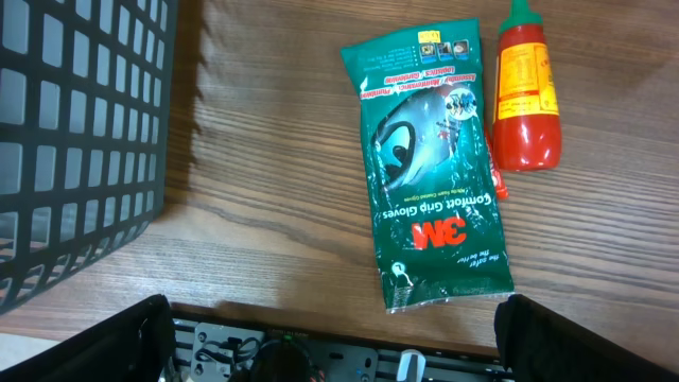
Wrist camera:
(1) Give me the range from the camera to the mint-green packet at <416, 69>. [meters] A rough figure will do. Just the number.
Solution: 0.34
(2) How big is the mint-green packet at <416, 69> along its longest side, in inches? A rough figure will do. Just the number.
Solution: 11
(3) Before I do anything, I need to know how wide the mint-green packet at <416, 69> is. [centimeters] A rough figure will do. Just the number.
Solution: 13
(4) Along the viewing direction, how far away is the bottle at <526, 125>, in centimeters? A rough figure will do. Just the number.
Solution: 32
